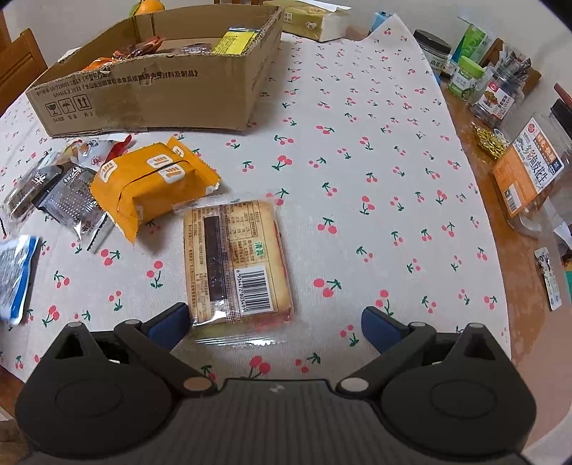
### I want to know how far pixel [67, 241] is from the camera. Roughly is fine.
roughly 0.16 m

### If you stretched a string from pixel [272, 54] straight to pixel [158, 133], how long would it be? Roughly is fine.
roughly 0.18 m

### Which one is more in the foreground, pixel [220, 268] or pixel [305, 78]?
pixel [220, 268]

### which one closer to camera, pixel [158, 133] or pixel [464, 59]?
pixel [158, 133]

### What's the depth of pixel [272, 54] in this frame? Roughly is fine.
roughly 0.27 m

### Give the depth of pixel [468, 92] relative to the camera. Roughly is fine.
roughly 0.31 m

